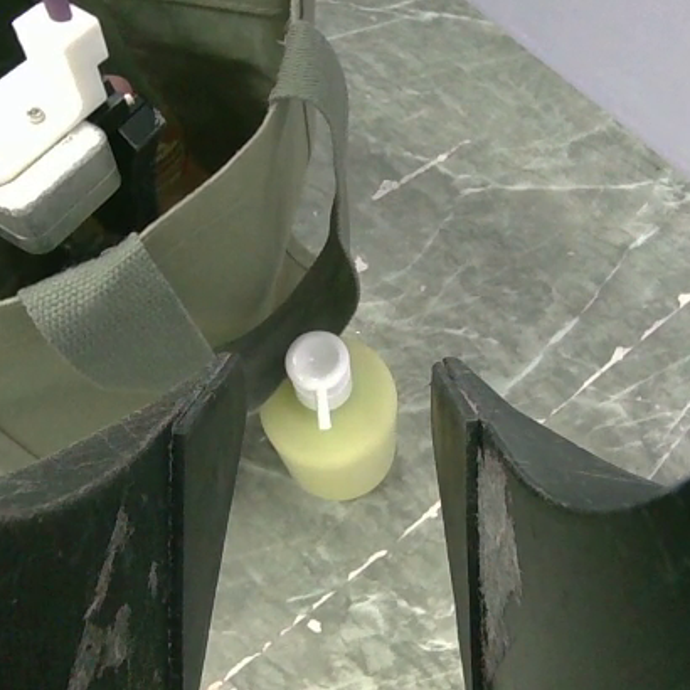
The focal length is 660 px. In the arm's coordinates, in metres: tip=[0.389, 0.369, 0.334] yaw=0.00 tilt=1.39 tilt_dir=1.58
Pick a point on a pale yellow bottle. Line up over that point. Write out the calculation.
Pale yellow bottle: pixel (344, 456)
Where the gripper would land: (379, 551)
Offset right in the picture ≈ -0.016 m
Offset up in the picture ≈ 0.033 m
Picture right, in the arm's axes = (cos(yaw), sin(yaw)) = (cos(0.00), sin(0.00)) = (1.000, 0.000)
Picture up, in the arm's axes = (-sin(yaw), cos(yaw)) = (0.000, 1.000)
Move = offset right * picture right + offset up * picture up = -0.016 * (1.000, 0.000) + 0.033 * (0.000, 1.000) = (-0.016, 0.033) m
New position = tip + move = (0.389, 0.369) + (-0.016, 0.033) = (0.373, 0.402) m
Distance to move = sqrt((-0.016)^2 + 0.033^2) = 0.037 m
Already lined up (within 0.02 m)? 0.037 >= 0.02, so no
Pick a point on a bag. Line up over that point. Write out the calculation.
Bag: pixel (15, 377)
Where the gripper would land: (379, 551)
Offset right in the picture ≈ -0.122 m
Offset up in the picture ≈ 0.026 m
Picture right, in the arm's axes = (cos(yaw), sin(yaw)) = (cos(0.00), sin(0.00)) = (1.000, 0.000)
Picture up, in the arm's axes = (-sin(yaw), cos(yaw)) = (0.000, 1.000)
Move = offset right * picture right + offset up * picture up = -0.122 * (1.000, 0.000) + 0.026 * (0.000, 1.000) = (-0.122, 0.026) m
New position = tip + move = (0.389, 0.369) + (-0.122, 0.026) = (0.267, 0.395) m
Distance to move = sqrt((-0.122)^2 + 0.026^2) = 0.125 m
Already lined up (within 0.02 m)? 0.125 >= 0.02, so no
